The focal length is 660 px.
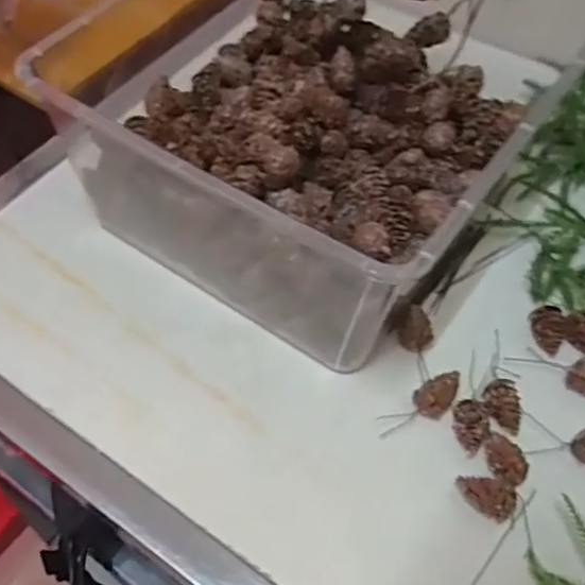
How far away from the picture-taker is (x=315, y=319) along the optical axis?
17.30 inches

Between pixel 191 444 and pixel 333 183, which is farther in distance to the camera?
pixel 333 183

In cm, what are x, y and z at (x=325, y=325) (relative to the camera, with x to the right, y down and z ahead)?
(2.0, 2.3, 43.9)

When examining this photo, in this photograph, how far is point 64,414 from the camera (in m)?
0.43

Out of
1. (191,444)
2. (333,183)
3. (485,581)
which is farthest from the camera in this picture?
(333,183)

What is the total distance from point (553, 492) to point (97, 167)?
0.39 m

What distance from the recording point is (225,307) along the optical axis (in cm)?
49.5

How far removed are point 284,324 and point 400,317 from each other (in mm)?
84

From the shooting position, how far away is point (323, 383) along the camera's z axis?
0.46 meters

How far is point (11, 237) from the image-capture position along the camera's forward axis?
52.1 centimetres

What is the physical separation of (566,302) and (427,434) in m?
0.16

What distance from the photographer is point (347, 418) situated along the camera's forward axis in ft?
1.47

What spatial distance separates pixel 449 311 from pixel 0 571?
95.8cm

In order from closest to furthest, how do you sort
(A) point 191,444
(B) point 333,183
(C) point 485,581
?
(C) point 485,581 < (A) point 191,444 < (B) point 333,183

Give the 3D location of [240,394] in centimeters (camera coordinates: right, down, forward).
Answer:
(-3.7, 7.3, 45.5)

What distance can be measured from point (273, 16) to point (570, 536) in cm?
44.7

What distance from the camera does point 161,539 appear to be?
38.7 centimetres

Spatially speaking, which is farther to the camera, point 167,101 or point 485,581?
point 167,101

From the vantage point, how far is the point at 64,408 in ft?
1.42

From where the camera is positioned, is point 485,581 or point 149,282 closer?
point 485,581

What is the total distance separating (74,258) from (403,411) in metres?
0.28

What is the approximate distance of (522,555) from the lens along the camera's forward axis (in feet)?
1.31

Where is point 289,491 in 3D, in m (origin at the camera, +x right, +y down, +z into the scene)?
(-0.003, 0.129, 0.416)
